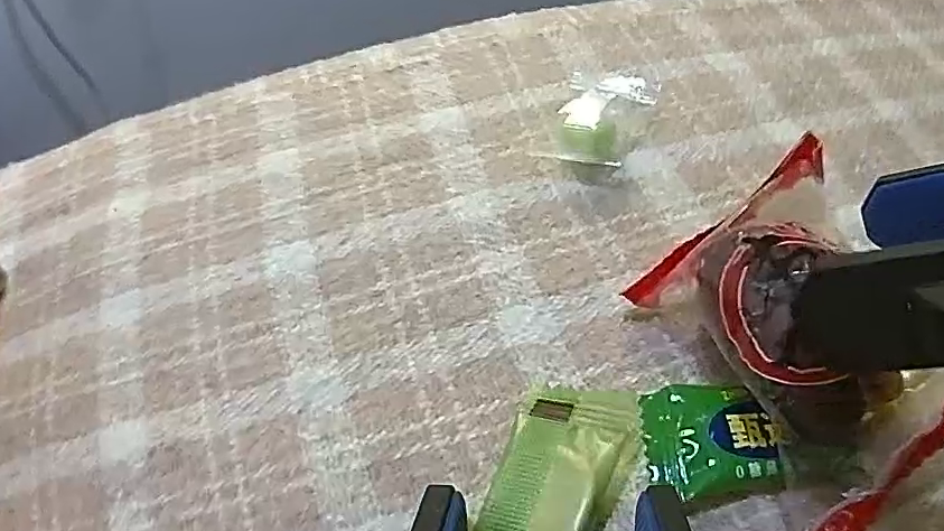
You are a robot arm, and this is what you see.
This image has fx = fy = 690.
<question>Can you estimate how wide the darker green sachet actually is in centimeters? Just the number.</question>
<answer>2.8</answer>
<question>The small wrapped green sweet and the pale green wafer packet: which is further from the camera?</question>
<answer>small wrapped green sweet</answer>
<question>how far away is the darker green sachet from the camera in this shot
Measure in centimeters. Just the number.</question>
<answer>13.1</answer>
